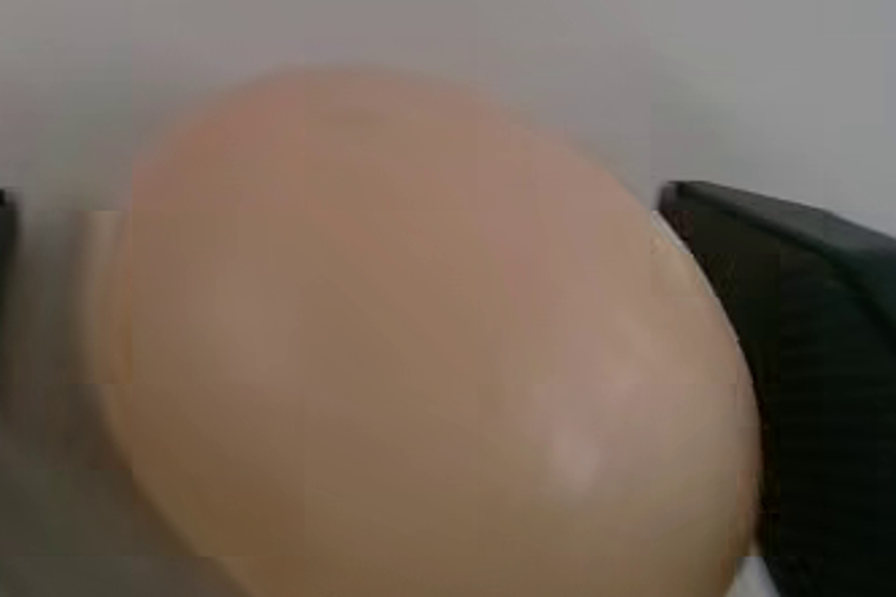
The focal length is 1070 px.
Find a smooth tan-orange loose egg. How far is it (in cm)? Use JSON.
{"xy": [427, 371], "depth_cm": 6.6}
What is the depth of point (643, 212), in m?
0.081
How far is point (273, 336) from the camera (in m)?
0.069
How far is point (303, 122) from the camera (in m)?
0.078
